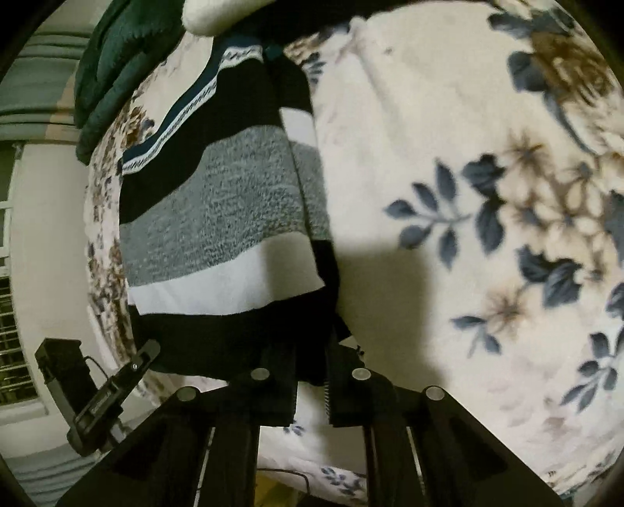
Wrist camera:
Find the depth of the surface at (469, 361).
~12.0 centimetres.
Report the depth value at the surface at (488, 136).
~10.7 centimetres.
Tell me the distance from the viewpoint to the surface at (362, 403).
~6.4 centimetres.
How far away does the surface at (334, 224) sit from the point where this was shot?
~16.6 centimetres.
